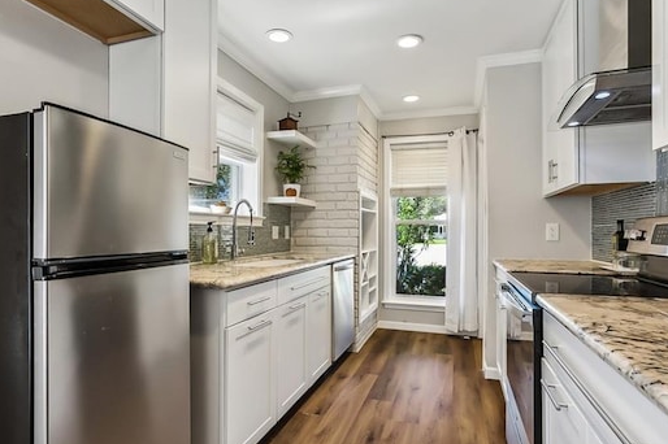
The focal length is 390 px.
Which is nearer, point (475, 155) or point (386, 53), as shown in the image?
point (386, 53)

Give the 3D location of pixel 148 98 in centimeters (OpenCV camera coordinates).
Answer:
(-84, -56, 179)

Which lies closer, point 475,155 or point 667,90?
point 667,90

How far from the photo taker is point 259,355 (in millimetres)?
1944

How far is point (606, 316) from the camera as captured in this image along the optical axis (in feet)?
3.20

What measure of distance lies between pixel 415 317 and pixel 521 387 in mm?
2847

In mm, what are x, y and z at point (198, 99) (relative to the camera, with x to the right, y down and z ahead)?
(-693, -621, 2013)

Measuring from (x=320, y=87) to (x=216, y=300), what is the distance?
256 centimetres

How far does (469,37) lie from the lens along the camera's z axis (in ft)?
9.02

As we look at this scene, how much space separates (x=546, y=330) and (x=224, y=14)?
7.98 feet

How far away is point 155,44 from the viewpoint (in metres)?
1.79

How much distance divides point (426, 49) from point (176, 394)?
2737 mm

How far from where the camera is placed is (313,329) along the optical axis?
106 inches

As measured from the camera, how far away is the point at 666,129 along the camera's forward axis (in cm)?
118

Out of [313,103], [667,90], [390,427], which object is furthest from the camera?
[313,103]

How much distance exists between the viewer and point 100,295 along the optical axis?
1.11m

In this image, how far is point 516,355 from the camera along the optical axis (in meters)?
1.71

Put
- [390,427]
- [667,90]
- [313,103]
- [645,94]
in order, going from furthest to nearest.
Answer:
[313,103] > [390,427] > [645,94] > [667,90]

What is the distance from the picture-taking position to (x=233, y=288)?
1.72m

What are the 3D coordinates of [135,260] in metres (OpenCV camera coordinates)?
(-0.64, 0.13, 1.25)

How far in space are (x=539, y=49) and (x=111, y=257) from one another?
3.09m

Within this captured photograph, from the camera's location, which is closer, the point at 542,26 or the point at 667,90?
the point at 667,90

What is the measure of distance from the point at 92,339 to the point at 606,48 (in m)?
2.42
